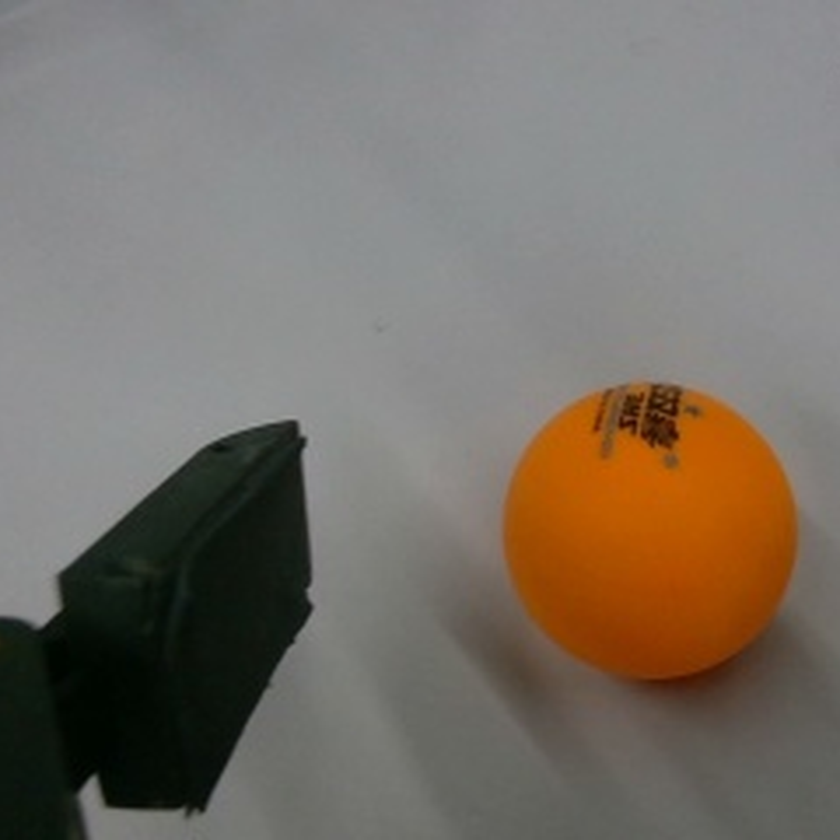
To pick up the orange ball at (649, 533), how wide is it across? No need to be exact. 37 mm.
